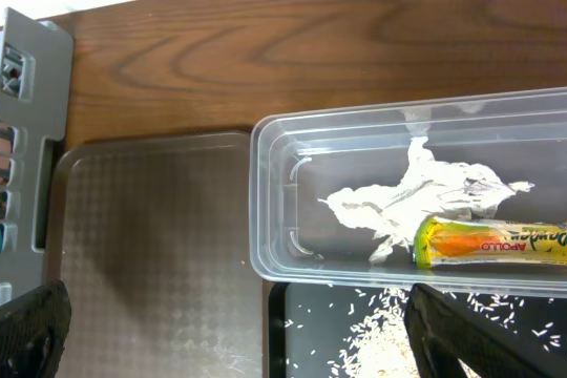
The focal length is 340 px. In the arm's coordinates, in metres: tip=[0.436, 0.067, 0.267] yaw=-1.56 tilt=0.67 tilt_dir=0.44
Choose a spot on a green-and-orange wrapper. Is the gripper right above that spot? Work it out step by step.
Green-and-orange wrapper: pixel (454, 242)
Spot straight below the gripper: (306, 270)
Gap right in the picture ≈ 0.117 m
Gap up in the picture ≈ 0.022 m
Picture right, in the arm's axes = (cos(yaw), sin(yaw)) = (cos(-1.56), sin(-1.56)) = (0.011, -1.000)
Picture up, in the arm's axes = (-sin(yaw), cos(yaw)) = (1.000, 0.011)
Move = gap right × picture right + gap up × picture up = 0.117 × (0.011, -1.000) + 0.022 × (1.000, 0.011) = (0.023, -0.117) m
Target = tip + move = (0.436, 0.067) + (0.023, -0.117) = (0.459, -0.050) m
Length of the move = √(0.023² + (-0.117)²) = 0.119 m
Lined up (within 0.02 m)? 0.119 ≥ 0.02, so no
